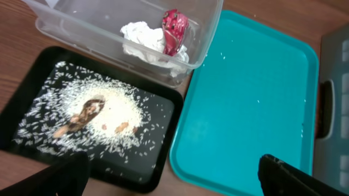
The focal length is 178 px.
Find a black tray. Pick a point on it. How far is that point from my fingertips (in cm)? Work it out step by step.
Where the fingertips would meet: pixel (173, 161), depth ≈ 9.5 cm
Black tray: pixel (158, 158), depth ≈ 33.4 cm
Ahead = object depth - fingertip depth = 33.4 - 9.5 = 23.9 cm
Right of the fingertips ≈ -3.0 cm
Down from the fingertips ≈ 8.0 cm
Distance = √(ahead² + right² + down²) = √(23.9² + (-3.0)² + 8.0²) = 25.4 cm
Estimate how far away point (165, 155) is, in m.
0.335
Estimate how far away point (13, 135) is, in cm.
29.8
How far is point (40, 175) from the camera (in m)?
0.065
